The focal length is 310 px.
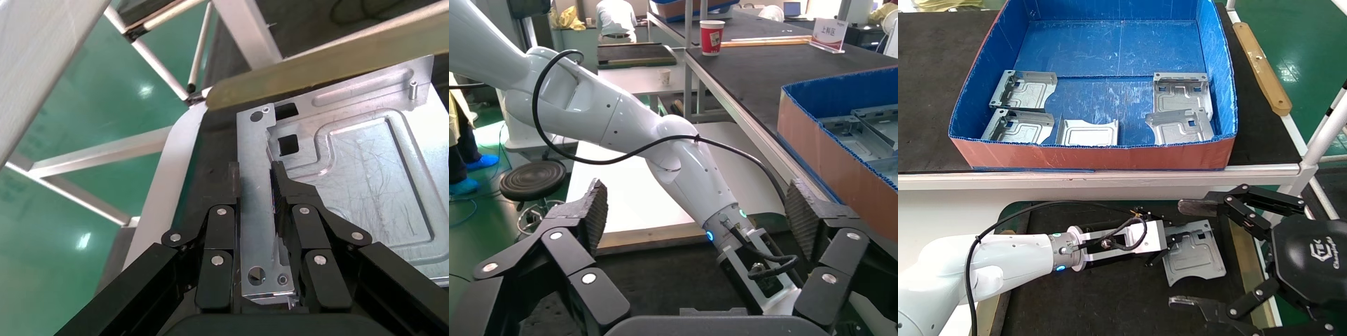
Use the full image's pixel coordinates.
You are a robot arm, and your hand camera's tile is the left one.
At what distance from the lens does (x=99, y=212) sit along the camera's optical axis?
0.871 meters

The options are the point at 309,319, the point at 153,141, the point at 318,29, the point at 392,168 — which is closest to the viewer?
the point at 309,319

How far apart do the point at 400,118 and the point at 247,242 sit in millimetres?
131

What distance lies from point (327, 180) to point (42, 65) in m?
0.160

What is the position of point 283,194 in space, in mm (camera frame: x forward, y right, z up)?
(134, 26, -12)

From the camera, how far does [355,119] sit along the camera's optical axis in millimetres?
205

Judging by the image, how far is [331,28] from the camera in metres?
0.913

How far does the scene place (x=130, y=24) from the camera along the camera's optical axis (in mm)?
790

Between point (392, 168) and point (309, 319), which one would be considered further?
point (392, 168)

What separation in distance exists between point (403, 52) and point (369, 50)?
0.026m

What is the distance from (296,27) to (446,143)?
37.78 inches

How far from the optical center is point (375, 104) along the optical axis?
8.02 inches

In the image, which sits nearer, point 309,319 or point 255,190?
point 309,319

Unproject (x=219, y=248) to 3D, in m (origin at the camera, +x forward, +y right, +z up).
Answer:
(0.101, -0.001, -0.027)

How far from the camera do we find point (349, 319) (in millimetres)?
67

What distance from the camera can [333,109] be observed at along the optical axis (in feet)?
0.705

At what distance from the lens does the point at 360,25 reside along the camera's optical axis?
0.852 metres
